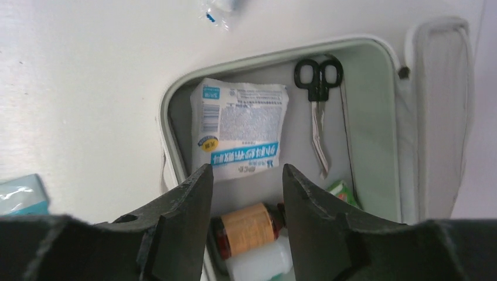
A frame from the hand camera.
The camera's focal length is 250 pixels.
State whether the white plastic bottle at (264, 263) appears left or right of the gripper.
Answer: Right
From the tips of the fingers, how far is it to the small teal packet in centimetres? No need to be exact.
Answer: 22 centimetres
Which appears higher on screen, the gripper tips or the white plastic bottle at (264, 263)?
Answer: The gripper tips
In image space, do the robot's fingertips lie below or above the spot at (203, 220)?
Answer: Above
